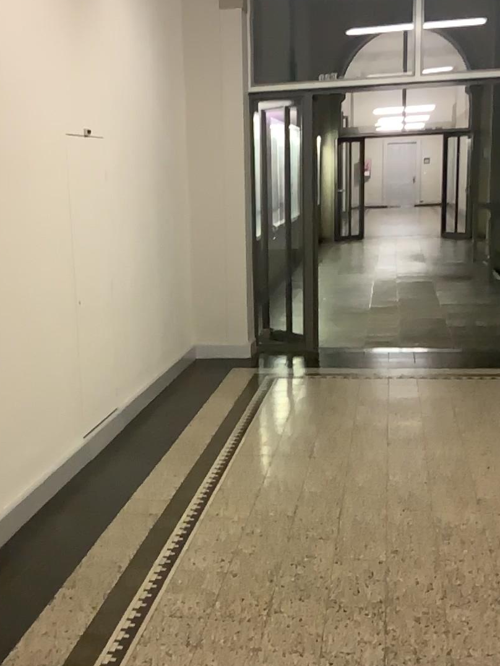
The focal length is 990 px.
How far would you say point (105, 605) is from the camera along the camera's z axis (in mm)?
3485

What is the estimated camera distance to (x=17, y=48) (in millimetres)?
4474

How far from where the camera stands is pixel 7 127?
4.32 metres

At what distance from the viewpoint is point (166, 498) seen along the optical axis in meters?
4.61

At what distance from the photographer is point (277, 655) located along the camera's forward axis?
3109 millimetres

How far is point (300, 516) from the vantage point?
435 cm

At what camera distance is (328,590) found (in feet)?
11.8

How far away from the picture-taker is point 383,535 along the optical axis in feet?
13.6
